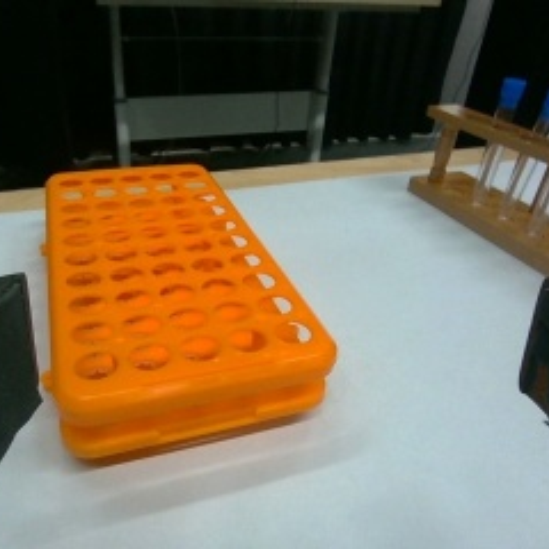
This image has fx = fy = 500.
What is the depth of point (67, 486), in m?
0.214
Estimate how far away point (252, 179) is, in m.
0.571
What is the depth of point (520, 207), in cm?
45.2
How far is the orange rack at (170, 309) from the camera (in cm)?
24.6
